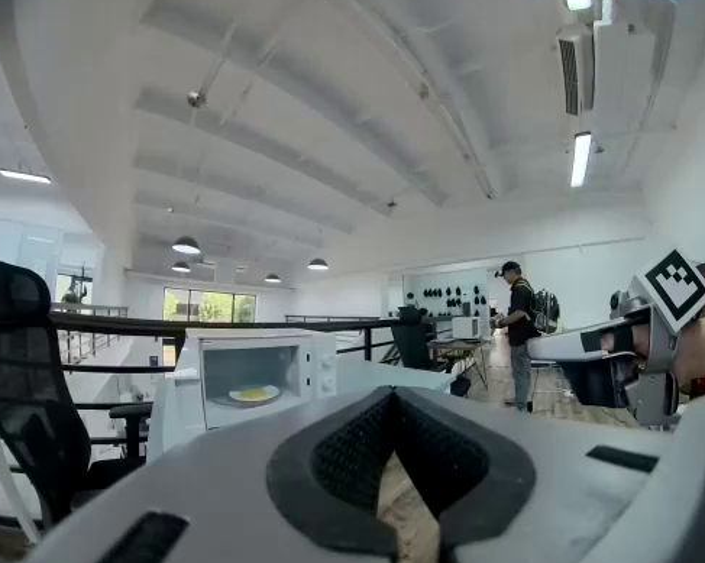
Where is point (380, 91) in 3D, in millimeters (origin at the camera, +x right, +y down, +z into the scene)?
(248, -2357, 2198)

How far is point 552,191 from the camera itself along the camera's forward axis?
3103 mm

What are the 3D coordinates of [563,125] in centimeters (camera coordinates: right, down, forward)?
(282.8, -224.5, 176.9)

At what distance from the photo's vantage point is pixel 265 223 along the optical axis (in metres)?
5.47

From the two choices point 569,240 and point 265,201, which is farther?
point 265,201

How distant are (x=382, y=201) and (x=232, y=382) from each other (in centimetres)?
496.8

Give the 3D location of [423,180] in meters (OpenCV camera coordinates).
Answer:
(1.371, -2.056, 3.986)

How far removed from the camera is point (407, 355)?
189.7 centimetres

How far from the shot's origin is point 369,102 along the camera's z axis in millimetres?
2380

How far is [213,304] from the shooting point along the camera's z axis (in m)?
5.70

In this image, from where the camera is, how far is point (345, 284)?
620.5 centimetres

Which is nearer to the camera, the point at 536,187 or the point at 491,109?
the point at 491,109

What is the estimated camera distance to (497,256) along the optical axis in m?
3.92

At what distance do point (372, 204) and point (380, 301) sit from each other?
2.43 m

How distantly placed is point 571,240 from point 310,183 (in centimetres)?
530.0

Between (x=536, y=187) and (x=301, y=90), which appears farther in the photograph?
(x=536, y=187)

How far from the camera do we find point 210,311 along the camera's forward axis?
18.486 ft

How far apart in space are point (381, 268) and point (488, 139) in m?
3.81

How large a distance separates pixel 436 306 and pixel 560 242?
365.5 cm

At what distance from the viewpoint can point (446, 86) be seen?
180.8 cm

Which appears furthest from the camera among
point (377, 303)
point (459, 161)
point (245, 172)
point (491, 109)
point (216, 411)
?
point (377, 303)

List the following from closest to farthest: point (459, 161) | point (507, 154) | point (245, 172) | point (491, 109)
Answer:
point (491, 109)
point (507, 154)
point (459, 161)
point (245, 172)

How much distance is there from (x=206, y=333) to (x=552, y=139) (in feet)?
14.28
